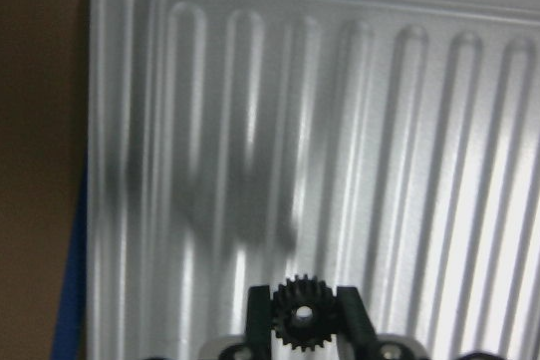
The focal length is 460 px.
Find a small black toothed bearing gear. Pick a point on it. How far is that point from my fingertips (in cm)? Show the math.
Where the fingertips would meet: pixel (303, 316), depth ≈ 16.0 cm
Small black toothed bearing gear: pixel (303, 304), depth ≈ 14.1 cm
Ahead = object depth - fingertip depth = 14.1 - 16.0 = -1.9 cm
Right of the fingertips ≈ -0.1 cm
Down from the fingertips ≈ -1.0 cm
Distance = √(ahead² + right² + down²) = √((-1.9)² + (-0.1)² + (-1.0)²) = 2.1 cm
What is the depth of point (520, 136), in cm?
17.6
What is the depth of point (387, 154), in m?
0.17
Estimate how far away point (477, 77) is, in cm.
17.1
